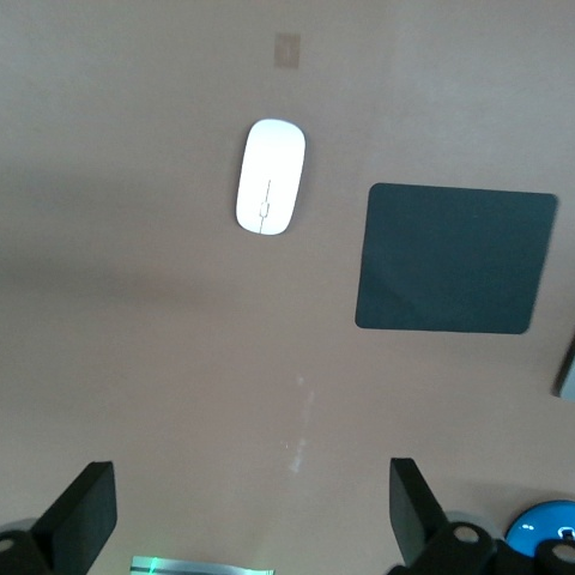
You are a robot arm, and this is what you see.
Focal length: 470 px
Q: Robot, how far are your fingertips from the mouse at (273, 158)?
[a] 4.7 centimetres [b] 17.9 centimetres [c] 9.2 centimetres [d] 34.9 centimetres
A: [d]
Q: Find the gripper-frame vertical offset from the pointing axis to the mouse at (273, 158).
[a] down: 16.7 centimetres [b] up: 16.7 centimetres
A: [b]
